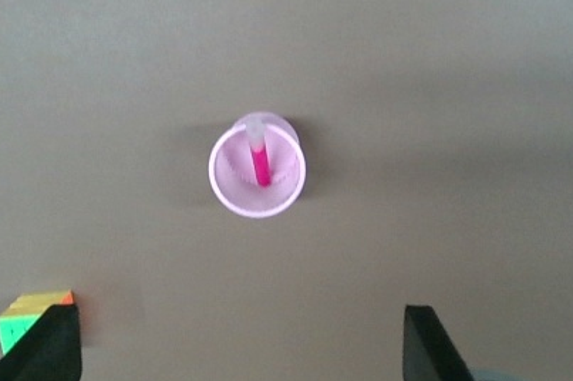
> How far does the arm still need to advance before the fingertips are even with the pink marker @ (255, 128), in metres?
0.344 metres from the fingertips.
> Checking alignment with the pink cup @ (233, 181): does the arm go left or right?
My answer: left.
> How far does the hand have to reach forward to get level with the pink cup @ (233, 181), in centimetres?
40.6 centimetres ahead.
